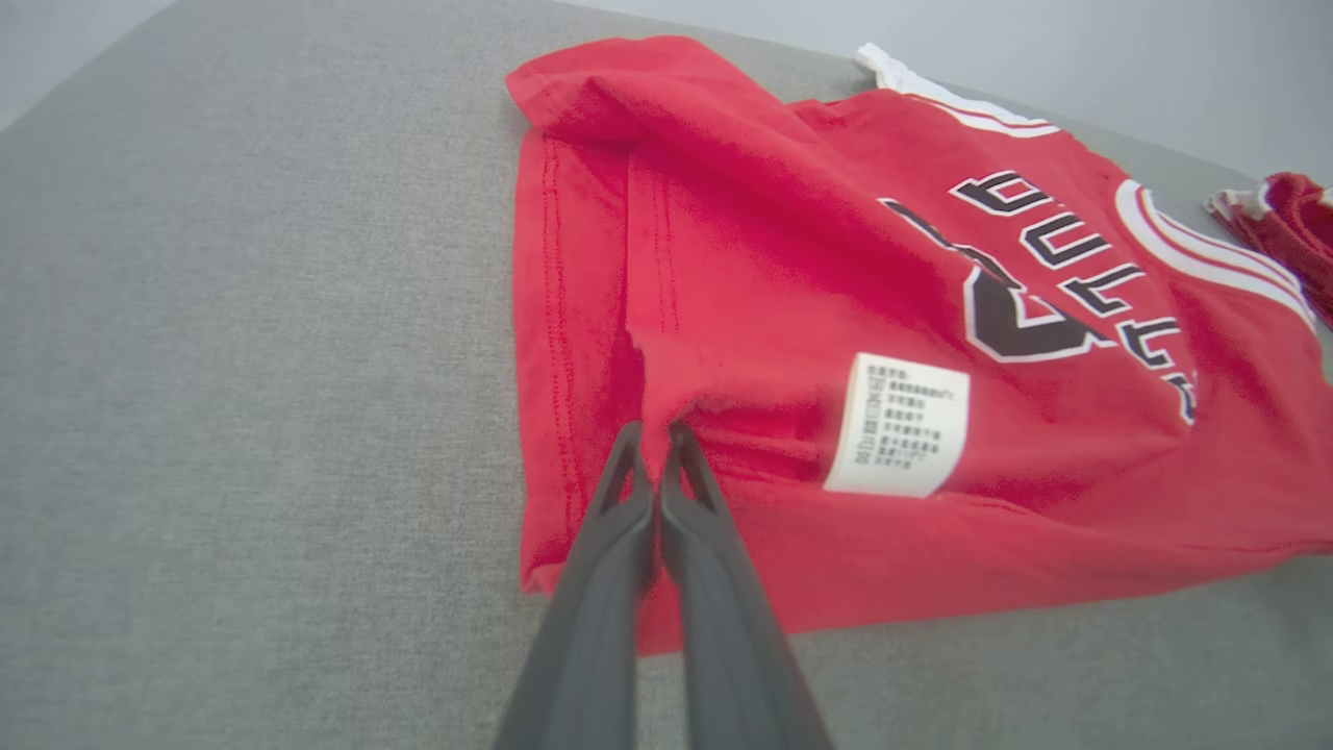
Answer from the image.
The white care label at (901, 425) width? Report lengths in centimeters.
2.7 centimeters
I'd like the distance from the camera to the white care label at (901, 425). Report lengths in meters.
0.105 meters
